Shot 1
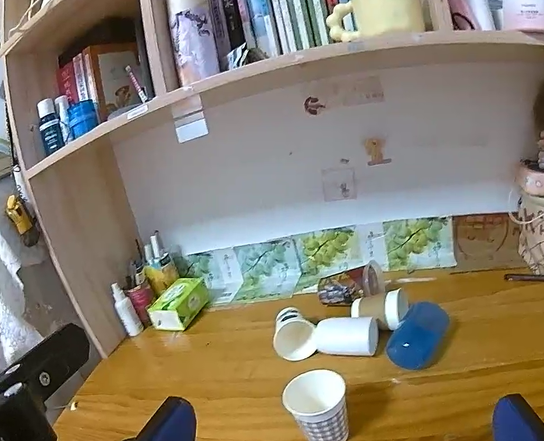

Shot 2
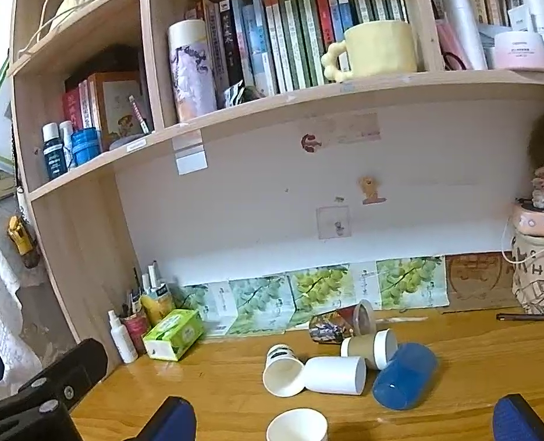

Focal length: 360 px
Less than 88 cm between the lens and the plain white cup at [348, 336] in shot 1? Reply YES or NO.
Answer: YES
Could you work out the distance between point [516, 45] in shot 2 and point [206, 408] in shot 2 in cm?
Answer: The distance of point [516, 45] in shot 2 from point [206, 408] in shot 2 is about 72.4 cm.
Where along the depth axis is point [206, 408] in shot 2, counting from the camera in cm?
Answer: The depth at point [206, 408] in shot 2 is 55.3 cm.
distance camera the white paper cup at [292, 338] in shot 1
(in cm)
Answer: The camera sees the white paper cup at [292, 338] in shot 1 at a depth of 55.0 cm.
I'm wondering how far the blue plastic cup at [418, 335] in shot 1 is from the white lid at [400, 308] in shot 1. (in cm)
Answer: The real-world distance between the white lid at [400, 308] in shot 1 and the blue plastic cup at [418, 335] in shot 1 is approximately 8.1 cm.
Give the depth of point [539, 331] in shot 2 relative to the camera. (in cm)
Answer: The depth at point [539, 331] in shot 2 is 50.1 cm.
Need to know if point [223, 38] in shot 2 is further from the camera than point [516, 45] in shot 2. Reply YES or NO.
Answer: YES
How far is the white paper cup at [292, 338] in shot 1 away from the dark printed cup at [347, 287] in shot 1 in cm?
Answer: Straight-line distance, the white paper cup at [292, 338] in shot 1 to the dark printed cup at [347, 287] in shot 1: 14.8 cm.
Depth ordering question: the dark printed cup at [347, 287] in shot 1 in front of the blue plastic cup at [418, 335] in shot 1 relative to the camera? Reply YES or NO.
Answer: NO
